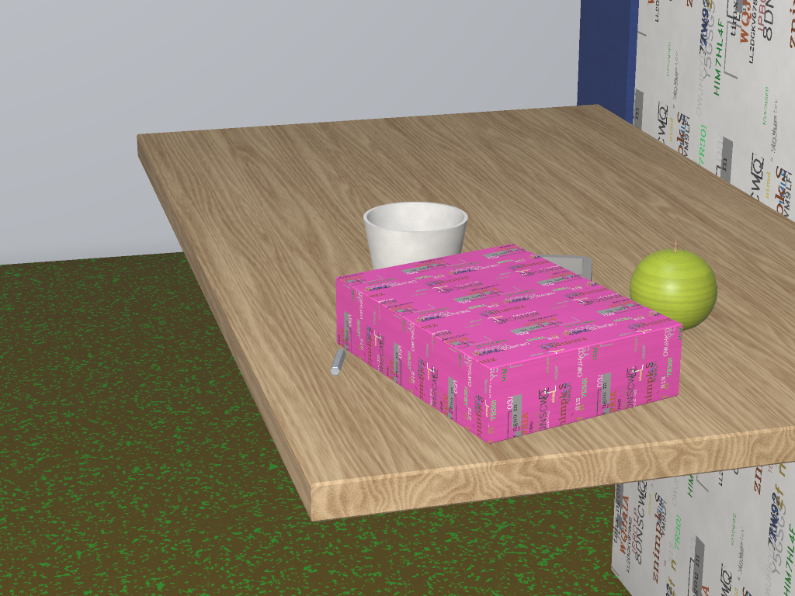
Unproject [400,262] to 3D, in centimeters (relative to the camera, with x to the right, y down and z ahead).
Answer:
(0.2, -3.0, 142.7)

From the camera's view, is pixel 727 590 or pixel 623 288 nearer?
pixel 623 288

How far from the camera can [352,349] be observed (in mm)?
1361

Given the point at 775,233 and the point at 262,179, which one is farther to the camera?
the point at 262,179

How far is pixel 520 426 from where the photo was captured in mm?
1209

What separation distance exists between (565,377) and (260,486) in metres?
1.569

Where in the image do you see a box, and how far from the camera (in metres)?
(508, 340), 1.230 metres

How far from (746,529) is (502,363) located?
36.31 inches

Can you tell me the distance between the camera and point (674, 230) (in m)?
1.678

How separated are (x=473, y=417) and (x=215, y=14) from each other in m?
2.642

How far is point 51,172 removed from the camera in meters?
3.745

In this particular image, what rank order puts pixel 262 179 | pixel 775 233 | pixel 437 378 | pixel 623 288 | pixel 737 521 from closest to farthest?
pixel 437 378 → pixel 623 288 → pixel 775 233 → pixel 262 179 → pixel 737 521

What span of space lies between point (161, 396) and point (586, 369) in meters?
1.940

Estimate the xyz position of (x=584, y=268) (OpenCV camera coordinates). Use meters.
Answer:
(0.170, -0.027, 1.513)

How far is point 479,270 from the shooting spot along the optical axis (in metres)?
1.380

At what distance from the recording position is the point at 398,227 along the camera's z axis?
1.494 metres

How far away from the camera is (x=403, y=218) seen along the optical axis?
4.903 ft

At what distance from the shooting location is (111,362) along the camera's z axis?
323.6 cm
